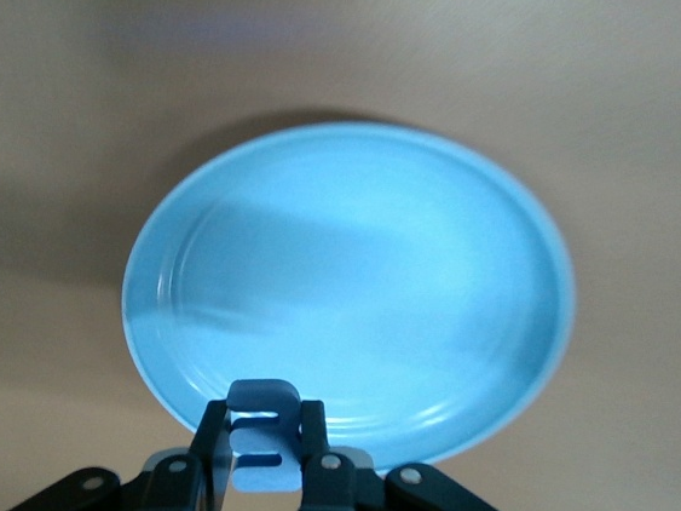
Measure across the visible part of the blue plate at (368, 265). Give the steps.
Real span: about 18.8 cm
Edges: (136, 243), (567, 337)
Span in the image = sqrt((567 - 136)^2 + (337 - 243)^2) = 441 px
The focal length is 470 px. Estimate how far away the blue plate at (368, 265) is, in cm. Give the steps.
Distance from the camera = focal length * real span / span in the image = 470 * 18.8 / 441 = 20.0 cm
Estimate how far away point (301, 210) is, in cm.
19.6
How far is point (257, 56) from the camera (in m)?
0.172
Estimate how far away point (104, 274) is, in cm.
22.4
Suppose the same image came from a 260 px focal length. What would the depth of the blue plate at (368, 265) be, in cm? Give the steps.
Distance from the camera = focal length * real span / span in the image = 260 * 18.8 / 441 = 11.1 cm
